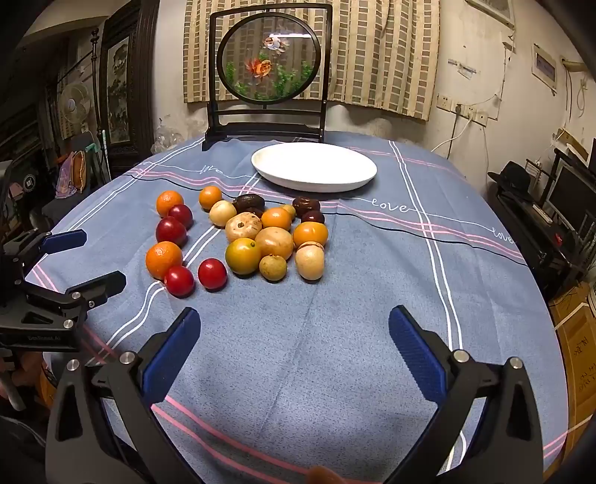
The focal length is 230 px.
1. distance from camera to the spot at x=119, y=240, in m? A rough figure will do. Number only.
0.28
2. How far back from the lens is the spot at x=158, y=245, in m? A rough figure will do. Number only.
0.22
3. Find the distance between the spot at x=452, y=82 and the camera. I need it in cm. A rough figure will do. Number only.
78
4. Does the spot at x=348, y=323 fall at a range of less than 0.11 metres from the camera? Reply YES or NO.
NO
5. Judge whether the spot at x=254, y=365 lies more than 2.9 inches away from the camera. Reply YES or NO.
YES
